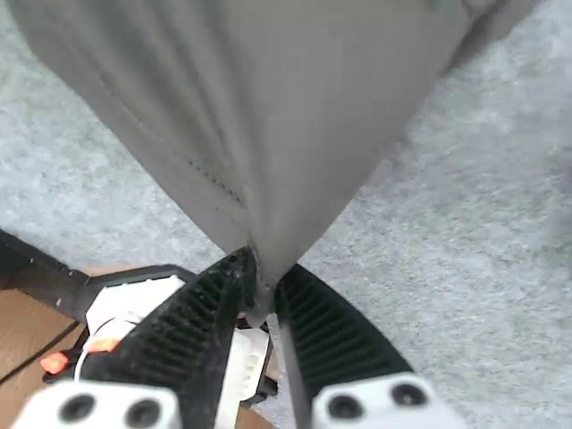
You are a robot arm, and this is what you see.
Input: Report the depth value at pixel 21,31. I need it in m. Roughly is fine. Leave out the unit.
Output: 0.14
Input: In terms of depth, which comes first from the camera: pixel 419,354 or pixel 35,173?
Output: pixel 35,173
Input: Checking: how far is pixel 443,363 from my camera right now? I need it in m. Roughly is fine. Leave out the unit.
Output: 0.22
